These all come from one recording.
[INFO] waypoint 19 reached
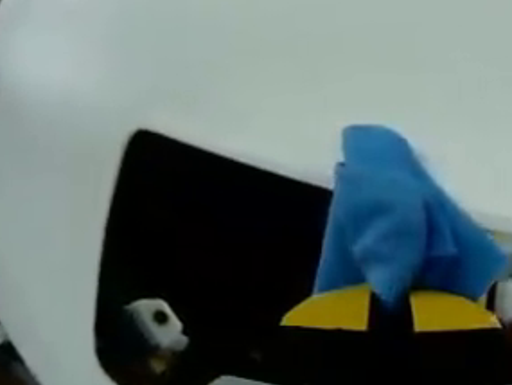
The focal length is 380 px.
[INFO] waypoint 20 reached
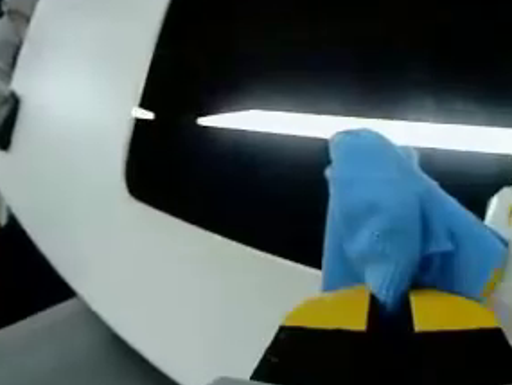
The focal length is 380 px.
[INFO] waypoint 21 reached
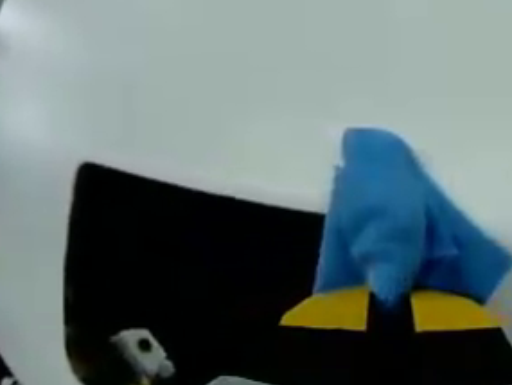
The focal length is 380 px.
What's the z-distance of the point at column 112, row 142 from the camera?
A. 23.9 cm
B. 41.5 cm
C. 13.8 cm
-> A.
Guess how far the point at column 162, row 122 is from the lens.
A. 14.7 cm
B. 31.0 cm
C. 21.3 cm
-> C.
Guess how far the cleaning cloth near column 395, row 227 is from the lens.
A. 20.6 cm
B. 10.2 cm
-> B.
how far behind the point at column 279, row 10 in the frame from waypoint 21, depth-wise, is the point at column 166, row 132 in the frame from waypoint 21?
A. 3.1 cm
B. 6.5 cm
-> A.
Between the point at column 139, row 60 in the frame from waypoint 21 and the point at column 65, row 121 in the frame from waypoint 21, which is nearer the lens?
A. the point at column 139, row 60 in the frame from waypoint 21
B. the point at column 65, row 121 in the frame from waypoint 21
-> A.
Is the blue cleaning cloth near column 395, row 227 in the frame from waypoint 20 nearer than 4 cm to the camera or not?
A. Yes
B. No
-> B.
